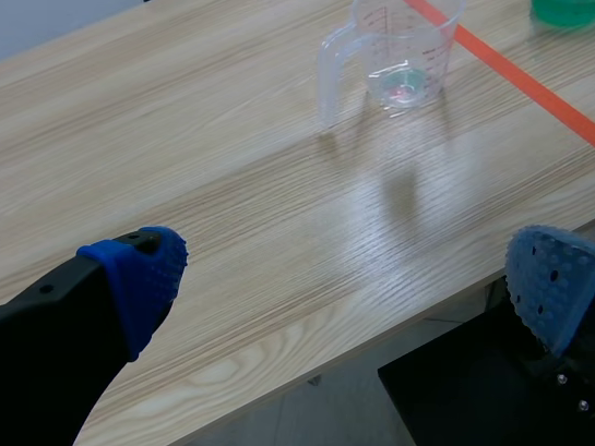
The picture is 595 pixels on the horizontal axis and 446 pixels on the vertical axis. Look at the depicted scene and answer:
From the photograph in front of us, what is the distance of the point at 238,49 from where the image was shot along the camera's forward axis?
51.4 centimetres

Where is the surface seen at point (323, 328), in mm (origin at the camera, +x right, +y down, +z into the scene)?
(18, 74, 300)

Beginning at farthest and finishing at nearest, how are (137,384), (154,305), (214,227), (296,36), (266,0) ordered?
1. (266,0)
2. (296,36)
3. (214,227)
4. (137,384)
5. (154,305)

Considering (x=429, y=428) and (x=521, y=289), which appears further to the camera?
(x=429, y=428)

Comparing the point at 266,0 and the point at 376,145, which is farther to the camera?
the point at 266,0

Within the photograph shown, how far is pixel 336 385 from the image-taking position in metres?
0.961

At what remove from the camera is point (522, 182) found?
334 mm

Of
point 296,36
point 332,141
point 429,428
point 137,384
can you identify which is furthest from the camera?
point 296,36

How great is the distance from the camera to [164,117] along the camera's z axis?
1.534 feet

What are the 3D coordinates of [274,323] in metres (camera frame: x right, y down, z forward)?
(-0.016, 0.072, 0.309)

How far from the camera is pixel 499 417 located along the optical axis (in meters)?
0.462

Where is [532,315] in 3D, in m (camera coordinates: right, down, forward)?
(0.054, 0.021, 0.095)

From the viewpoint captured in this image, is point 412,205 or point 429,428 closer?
point 412,205

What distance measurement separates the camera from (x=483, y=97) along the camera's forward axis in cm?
39.4

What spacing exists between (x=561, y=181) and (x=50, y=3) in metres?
0.892

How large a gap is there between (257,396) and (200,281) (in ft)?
0.337

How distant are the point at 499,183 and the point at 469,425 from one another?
0.938ft

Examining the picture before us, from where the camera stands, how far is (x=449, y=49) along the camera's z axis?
364mm

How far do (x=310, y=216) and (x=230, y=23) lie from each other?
1.084 feet

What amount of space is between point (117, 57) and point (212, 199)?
0.297 metres

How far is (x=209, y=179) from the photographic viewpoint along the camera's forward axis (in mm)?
402

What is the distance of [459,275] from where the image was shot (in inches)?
11.87

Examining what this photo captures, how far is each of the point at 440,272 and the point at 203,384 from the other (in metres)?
0.184
